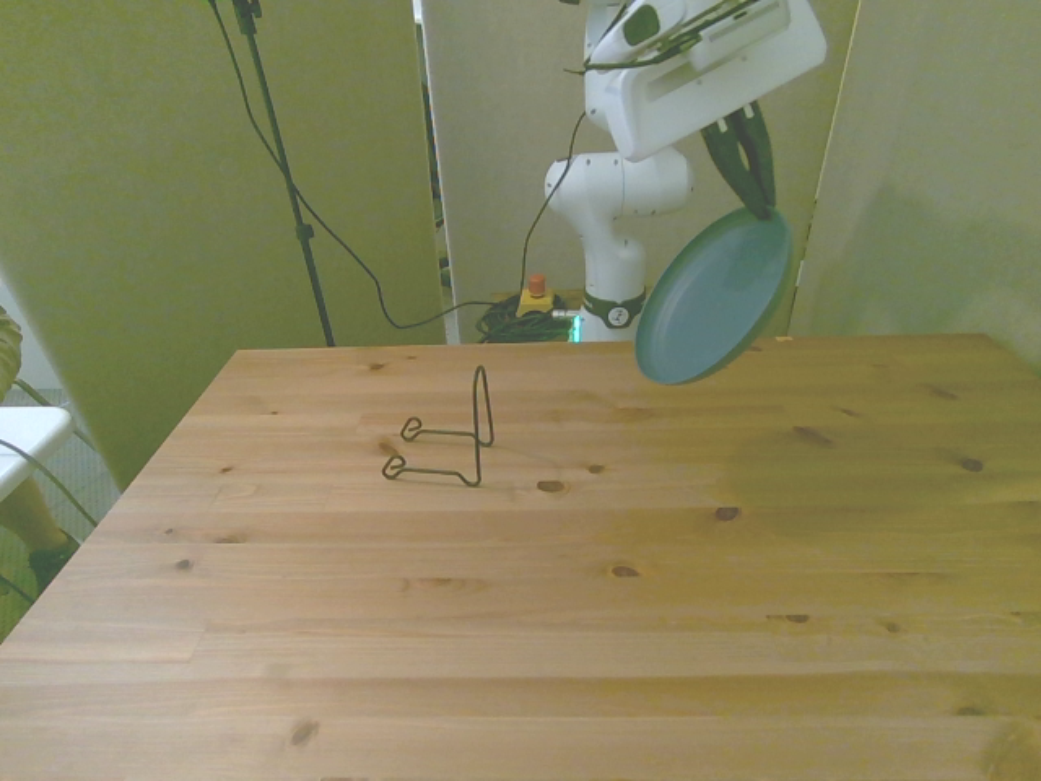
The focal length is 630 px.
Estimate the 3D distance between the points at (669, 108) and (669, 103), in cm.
0.4
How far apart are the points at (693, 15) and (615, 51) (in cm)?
6.7
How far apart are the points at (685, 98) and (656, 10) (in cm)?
7.2
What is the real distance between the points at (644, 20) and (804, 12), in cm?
14.9
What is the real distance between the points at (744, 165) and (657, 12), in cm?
14.9
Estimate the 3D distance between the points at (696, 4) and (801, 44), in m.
0.111
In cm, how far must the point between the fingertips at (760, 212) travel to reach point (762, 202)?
1.5
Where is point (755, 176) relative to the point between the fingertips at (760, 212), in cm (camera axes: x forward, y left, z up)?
-2.0, 1.2, 2.7
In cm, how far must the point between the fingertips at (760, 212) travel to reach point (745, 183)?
3.6
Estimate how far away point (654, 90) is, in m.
0.537
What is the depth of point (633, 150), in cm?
54.3
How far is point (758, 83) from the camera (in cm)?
54.7
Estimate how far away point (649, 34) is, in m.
0.510
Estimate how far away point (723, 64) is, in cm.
53.9
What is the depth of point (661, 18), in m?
0.507
